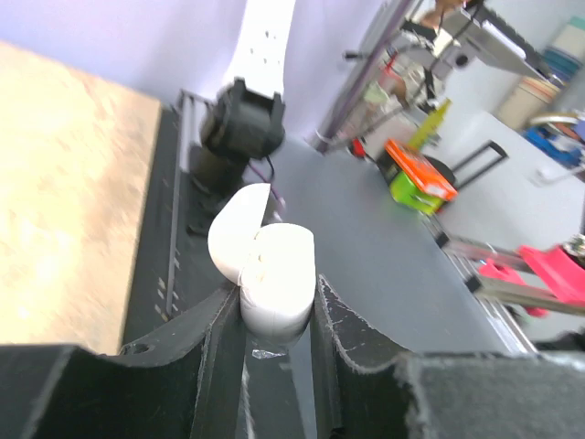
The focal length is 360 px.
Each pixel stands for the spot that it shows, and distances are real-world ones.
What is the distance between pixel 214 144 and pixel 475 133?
2.83m

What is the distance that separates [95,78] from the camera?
0.58 metres

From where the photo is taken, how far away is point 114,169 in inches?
17.23

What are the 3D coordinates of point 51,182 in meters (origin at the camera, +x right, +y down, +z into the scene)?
(-0.262, -0.042, 0.374)

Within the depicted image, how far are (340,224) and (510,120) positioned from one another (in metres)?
2.60

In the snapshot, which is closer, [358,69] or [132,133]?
[132,133]

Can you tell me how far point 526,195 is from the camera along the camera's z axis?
227.1cm

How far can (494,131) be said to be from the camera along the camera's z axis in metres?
2.61

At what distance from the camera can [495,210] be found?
2408 mm

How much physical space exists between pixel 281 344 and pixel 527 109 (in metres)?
3.00

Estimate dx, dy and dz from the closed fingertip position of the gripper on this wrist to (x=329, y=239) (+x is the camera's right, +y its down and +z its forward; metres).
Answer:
(0.055, 0.001, 0.391)

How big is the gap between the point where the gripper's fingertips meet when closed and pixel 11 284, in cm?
25.5

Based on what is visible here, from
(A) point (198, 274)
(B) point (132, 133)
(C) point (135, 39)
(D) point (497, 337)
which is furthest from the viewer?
(C) point (135, 39)

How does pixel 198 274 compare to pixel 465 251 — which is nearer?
pixel 198 274

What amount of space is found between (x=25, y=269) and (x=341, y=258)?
0.36m

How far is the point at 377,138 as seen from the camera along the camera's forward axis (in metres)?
0.88

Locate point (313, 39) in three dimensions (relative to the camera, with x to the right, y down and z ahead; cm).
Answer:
(2.7, -34.0, 65.9)

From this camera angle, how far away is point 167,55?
627 mm

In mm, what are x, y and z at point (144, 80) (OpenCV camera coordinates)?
(-281, -259, 647)

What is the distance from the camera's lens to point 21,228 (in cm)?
31.8

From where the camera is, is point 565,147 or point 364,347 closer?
point 364,347

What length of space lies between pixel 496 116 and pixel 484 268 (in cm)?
242.9

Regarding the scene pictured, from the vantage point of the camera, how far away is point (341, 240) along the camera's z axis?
0.55 meters

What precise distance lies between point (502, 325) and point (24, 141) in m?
0.74

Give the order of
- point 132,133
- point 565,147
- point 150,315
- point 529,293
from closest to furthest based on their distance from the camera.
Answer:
1. point 150,315
2. point 132,133
3. point 529,293
4. point 565,147

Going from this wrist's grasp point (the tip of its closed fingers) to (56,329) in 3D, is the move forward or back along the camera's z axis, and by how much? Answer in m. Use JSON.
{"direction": "forward", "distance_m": 0.121}

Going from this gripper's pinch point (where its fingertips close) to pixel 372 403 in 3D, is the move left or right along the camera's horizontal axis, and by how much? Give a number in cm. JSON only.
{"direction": "right", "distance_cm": 1.7}
